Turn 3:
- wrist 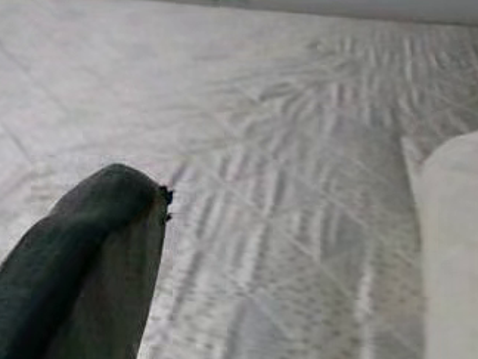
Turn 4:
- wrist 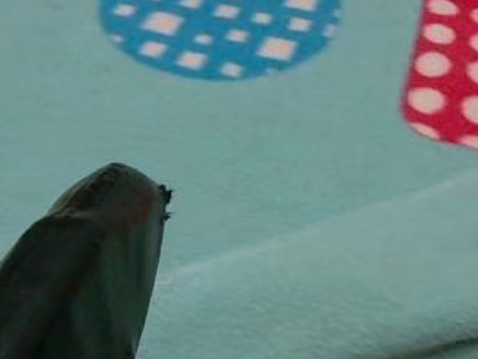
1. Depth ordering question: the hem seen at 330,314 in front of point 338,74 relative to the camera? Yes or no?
Yes
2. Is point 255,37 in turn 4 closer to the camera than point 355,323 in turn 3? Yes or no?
Yes
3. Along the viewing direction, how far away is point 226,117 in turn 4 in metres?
0.277m
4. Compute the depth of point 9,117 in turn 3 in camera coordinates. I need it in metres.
0.970m
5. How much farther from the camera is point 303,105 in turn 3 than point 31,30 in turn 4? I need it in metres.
0.675m
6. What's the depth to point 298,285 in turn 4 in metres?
0.202m
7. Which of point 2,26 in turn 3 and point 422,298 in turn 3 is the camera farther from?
Point 2,26 in turn 3
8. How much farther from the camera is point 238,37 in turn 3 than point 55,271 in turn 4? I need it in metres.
1.172m
